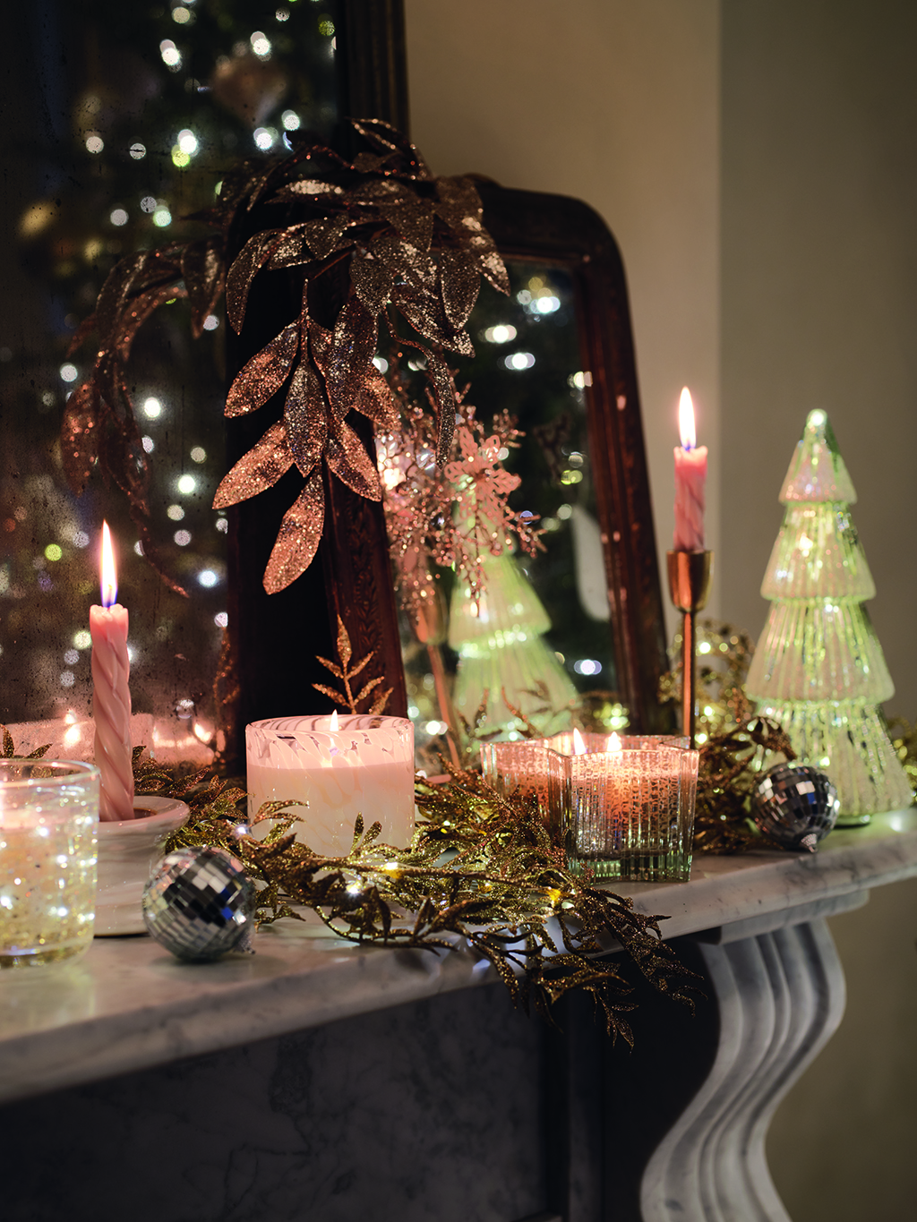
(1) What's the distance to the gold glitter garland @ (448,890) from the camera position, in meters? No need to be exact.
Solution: 0.87 m
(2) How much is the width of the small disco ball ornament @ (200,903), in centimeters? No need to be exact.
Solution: 6 cm
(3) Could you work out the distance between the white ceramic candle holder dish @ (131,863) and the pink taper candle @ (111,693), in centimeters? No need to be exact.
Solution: 9 cm
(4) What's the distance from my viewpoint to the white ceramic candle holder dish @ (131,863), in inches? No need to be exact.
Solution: 34 in
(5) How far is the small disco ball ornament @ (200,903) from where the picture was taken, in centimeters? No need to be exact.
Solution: 80 cm
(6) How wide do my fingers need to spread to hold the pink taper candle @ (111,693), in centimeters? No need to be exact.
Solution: 2 cm
